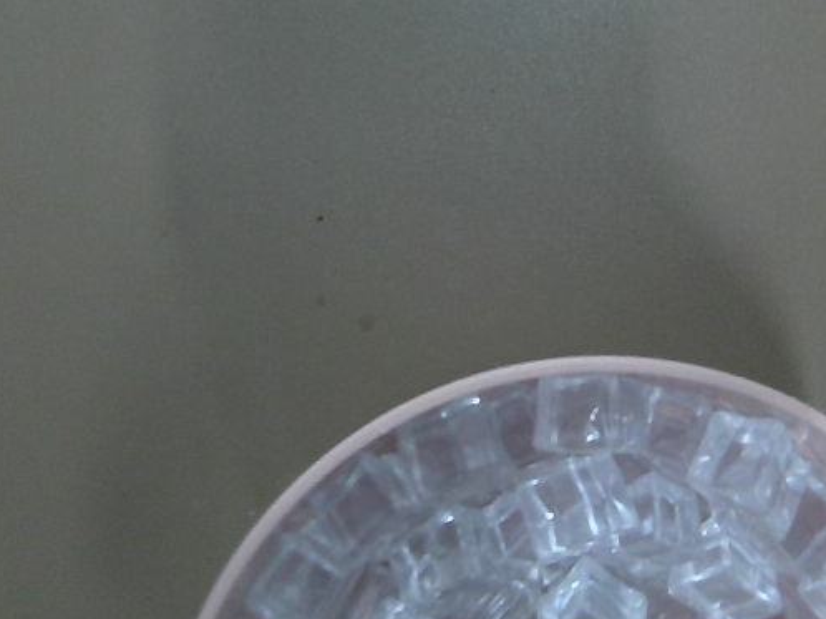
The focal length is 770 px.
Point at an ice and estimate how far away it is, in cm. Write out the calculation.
Location: (591, 616)
Edge pixels: (539, 609), (646, 609)
Apparent size = 646 − 539 = 107 px
Actual size ≈ 3.0 cm
Depth = focal length × actual size / apparent size = 770 × 3.0 / 107 = 21.6 cm
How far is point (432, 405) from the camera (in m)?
0.213
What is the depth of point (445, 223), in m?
0.268
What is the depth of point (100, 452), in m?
0.272
